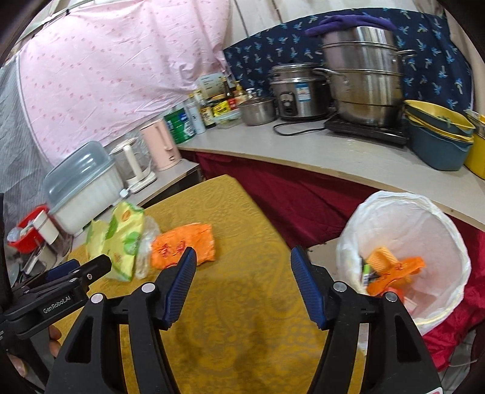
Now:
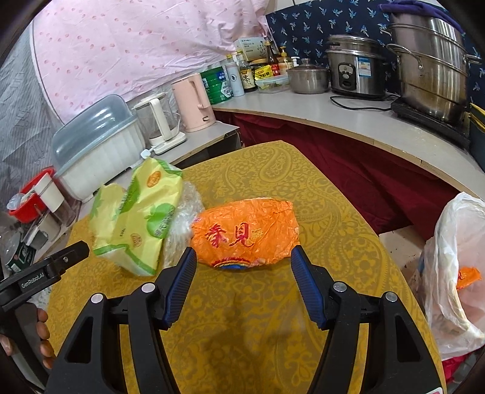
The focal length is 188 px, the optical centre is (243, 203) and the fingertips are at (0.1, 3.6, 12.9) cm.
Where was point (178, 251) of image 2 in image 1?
[144, 263]
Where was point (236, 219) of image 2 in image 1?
[178, 238]
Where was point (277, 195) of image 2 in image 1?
[211, 220]
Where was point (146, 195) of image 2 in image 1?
[121, 227]
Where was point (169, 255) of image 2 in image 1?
[139, 266]
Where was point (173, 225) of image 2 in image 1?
[140, 245]
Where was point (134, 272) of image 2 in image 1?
[119, 279]
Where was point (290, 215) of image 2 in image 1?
[209, 233]
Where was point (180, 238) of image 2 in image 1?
[145, 254]
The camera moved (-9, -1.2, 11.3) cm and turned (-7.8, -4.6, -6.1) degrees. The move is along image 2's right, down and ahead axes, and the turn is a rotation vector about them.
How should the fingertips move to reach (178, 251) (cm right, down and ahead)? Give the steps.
In image 1: (144, 263)
Lens distortion: too large to triangulate
Depth ≈ 22.1 cm
Right of the camera ≈ -8.2 cm
Down from the camera ≈ 6.0 cm
From the fingertips = (right, down, depth) − fingertips = (-8.2, 6.0, 22.1) − (0.1, 3.6, 12.9) = (-8.3, 2.4, 9.2) cm
If I closed now, would that point be between the fingertips? no
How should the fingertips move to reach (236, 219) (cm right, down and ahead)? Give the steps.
In image 1: (178, 238)
Lens distortion: too large to triangulate
Depth ≈ 23.4 cm
Right of the camera = (x − centre x) × depth / focal length = (236 − 243) × 23.4 / 188 = -0.9 cm
Down from the camera = (y − centre y) × depth / focal length = (219 − 203) × 23.4 / 188 = 2.0 cm
From the fingertips = (right, down, depth) − fingertips = (-0.9, 2.0, 23.4) − (0.1, 3.6, 12.9) = (-1.0, -1.6, 10.5) cm
If I closed now, would that point be between the fingertips? no
